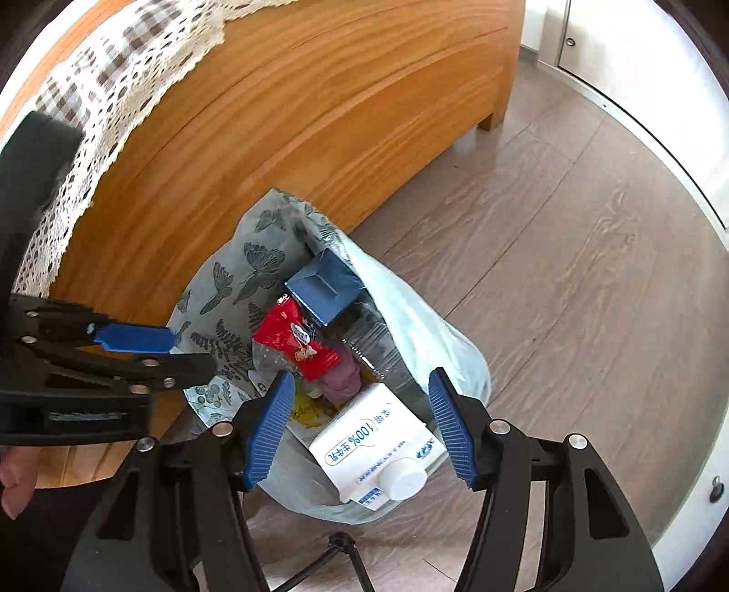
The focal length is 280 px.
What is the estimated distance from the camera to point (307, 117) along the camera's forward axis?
203 mm

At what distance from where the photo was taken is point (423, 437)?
0.568 ft

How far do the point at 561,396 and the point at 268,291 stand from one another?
46.4cm

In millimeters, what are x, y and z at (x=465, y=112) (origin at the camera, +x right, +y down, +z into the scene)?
(175, -320, 370)

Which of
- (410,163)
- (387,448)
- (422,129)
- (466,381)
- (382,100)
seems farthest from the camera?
(410,163)

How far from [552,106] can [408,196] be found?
566 millimetres

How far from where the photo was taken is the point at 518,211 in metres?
0.439

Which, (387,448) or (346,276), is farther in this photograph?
(346,276)

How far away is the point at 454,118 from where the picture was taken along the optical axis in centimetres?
36.8

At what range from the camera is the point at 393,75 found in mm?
220

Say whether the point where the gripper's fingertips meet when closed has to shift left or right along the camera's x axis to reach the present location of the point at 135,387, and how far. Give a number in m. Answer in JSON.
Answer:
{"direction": "left", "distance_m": 0.076}

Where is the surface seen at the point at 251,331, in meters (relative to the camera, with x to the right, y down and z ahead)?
(-0.148, 0.039, 0.353)

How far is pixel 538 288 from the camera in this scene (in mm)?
402

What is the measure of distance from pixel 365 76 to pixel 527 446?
0.293 m

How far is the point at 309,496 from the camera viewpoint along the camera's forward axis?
0.694 feet

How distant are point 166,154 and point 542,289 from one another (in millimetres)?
516

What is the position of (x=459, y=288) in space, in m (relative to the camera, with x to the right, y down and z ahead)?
(0.153, -0.021, 0.425)

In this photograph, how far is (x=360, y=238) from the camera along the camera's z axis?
0.470 m

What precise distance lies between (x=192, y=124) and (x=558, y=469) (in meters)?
0.255

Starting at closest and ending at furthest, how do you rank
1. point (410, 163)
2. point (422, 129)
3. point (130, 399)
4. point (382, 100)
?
point (130, 399), point (382, 100), point (422, 129), point (410, 163)

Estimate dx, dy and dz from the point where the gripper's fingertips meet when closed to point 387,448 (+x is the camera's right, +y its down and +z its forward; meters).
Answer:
(0.015, 0.060, 0.037)

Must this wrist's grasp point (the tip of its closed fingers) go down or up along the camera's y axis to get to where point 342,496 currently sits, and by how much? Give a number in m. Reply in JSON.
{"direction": "down", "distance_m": 0.091}

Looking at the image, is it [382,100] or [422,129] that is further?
[422,129]

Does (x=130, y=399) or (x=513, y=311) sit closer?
(x=130, y=399)

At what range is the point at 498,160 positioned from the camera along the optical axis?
47.3 cm

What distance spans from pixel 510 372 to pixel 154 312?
1.549 feet

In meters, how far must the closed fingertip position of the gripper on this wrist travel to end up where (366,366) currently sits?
0.172
